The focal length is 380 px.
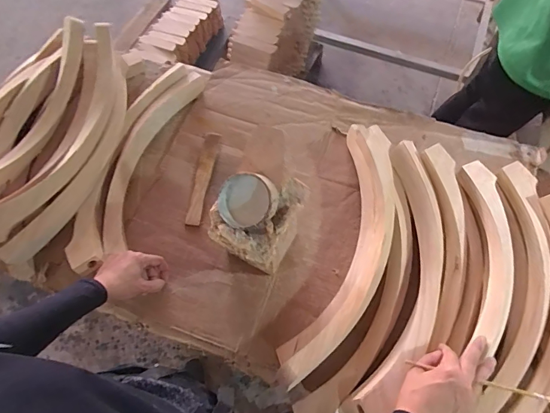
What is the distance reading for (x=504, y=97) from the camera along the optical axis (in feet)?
3.526

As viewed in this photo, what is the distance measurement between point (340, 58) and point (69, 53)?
150.8 cm

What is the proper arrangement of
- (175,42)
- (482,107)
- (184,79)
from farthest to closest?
(175,42) > (482,107) > (184,79)

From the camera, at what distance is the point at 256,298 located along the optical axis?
2.324 feet

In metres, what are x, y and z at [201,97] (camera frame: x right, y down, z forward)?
(-0.175, -0.259, 0.914)

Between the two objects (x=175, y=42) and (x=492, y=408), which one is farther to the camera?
(x=175, y=42)

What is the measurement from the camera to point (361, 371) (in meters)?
0.617

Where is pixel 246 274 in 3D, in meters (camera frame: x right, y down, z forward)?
(-0.054, 0.129, 0.728)

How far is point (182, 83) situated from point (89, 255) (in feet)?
1.445

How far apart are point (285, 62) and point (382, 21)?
0.967 meters

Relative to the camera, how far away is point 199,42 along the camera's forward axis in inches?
69.44

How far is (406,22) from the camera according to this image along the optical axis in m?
2.138

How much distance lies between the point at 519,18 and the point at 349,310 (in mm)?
821

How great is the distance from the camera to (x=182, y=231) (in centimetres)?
77.2

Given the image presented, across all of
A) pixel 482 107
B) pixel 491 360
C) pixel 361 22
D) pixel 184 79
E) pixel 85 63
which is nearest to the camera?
pixel 491 360

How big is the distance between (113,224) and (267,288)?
1.044ft

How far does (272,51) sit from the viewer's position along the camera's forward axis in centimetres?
146.6

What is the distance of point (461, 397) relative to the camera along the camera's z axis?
0.475 m

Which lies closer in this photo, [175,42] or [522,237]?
[522,237]

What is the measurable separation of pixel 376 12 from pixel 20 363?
239.2cm

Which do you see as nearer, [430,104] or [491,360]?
[491,360]

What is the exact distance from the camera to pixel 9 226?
0.657 m

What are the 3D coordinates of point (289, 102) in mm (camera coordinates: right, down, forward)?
(34, -243, 897)
